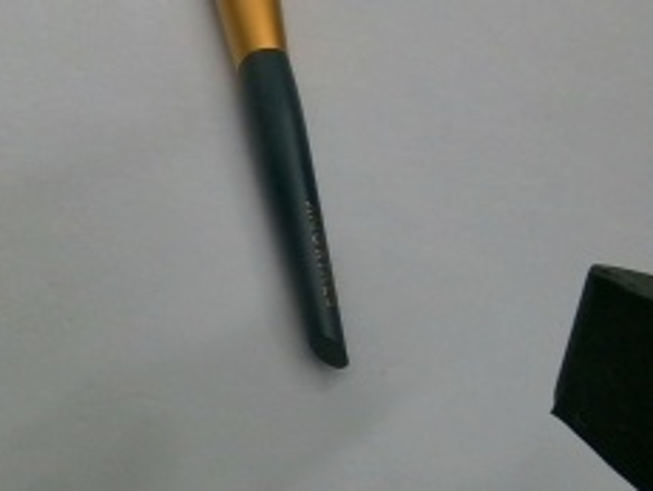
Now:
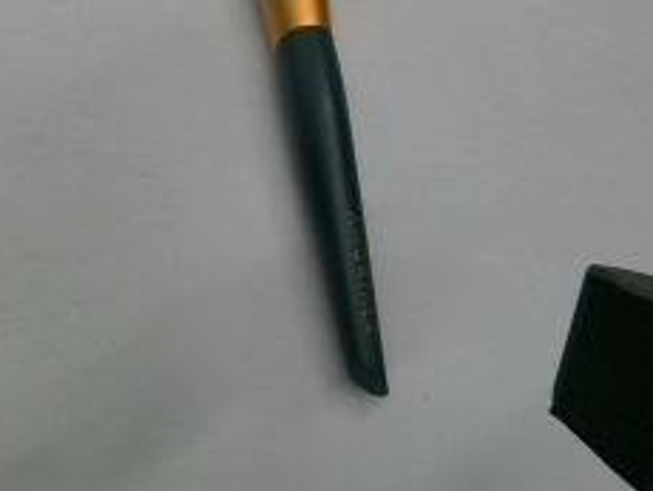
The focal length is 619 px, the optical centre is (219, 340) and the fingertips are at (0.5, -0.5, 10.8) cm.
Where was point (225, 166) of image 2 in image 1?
[194, 168]
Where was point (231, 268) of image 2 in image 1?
[200, 255]
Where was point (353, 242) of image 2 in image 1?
[311, 228]
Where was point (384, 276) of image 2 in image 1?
[341, 261]
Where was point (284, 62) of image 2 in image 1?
[246, 81]
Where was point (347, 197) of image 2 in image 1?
[306, 193]
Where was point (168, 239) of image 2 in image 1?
[142, 230]
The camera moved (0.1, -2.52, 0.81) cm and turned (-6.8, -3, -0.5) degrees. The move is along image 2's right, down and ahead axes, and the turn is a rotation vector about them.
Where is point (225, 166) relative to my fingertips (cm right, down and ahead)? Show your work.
Match in image 1: (194, 168)
Lens distortion: small
Corrected for the turn = (194, 168) rotated by (6.8, 3, 0.5) degrees = (228, 86)
Shift in y = 86 - 166 = -80 px
Pixels from centre = 86 - 340 = -254 px
Depth = (focal length · move down - pixels from centre · move ahead) / shift = (619 · (-2.52) - (-254) · 0.81) / (-80) = (-1559.88 - (-205.74)) / (-80) = -1354.14 / (-80) = 16.9 cm
Right of the camera = (x - centre x) · depth / focal length = (225 - 219) · 16.9 / 619 = 0.2 cm
Down from the camera = (y - centre y) · depth / focal length = (166 - 340) · 16.9 / 619 = -4.8 cm
From the fingertips = (right, down, depth) - fingertips = (0.2, -4.8, 16.9) - (0.5, -0.5, 10.8) = (-0.3, -4.3, 6.1) cm
Would the fingertips close on that exact spot? no
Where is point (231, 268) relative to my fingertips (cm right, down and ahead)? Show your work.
Match in image 1: (200, 255)
Lens distortion: small
Corrected for the turn = (200, 255) rotated by (6.8, 3, 0.5) degrees = (233, 179)
Shift in y = 179 - 268 = -89 px
Pixels from centre = 179 - 340 = -161 px
Depth = (focal length · move down - pixels from centre · move ahead) / shift = (619 · (-2.52) - (-161) · 0.81) / (-89) = (-1559.88 - (-130.41)) / (-89) = -1429.47 / (-89) = 16.1 cm
Right of the camera = (x - centre x) · depth / focal length = (231 - 219) · 16.1 / 619 = 0.3 cm
Down from the camera = (y - centre y) · depth / focal length = (268 - 340) · 16.1 / 619 = -1.9 cm
From the fingertips = (right, down, depth) - fingertips = (0.3, -1.9, 16.1) - (0.5, -0.5, 10.8) = (-0.2, -1.4, 5.3) cm
Would the fingertips close on that exact spot? no
